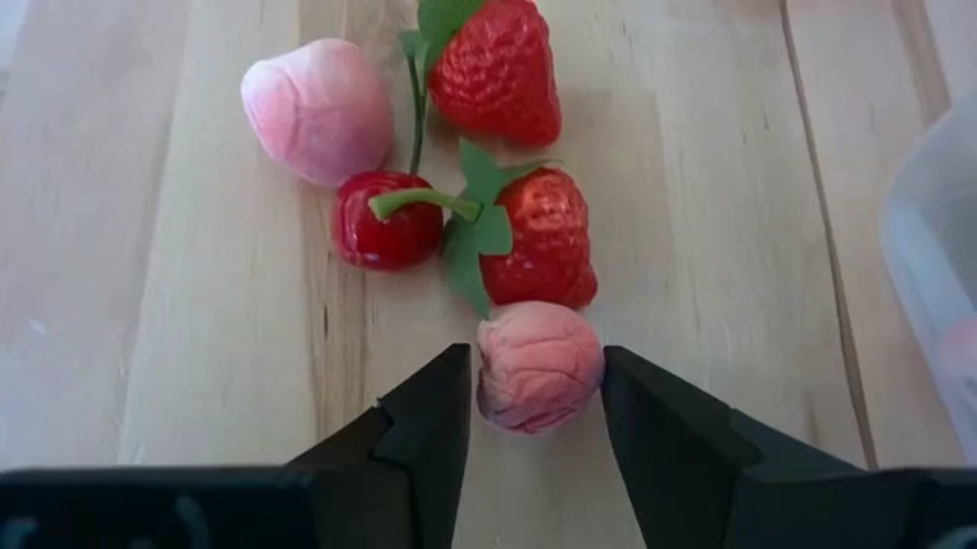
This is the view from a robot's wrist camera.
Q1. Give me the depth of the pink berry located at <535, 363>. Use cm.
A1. 10 cm

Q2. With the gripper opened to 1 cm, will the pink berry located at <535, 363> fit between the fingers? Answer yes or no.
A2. No

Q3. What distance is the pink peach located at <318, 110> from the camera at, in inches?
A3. 4 in

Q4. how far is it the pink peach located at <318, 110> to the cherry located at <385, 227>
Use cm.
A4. 3 cm

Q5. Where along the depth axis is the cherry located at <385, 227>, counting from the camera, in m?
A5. 0.10 m

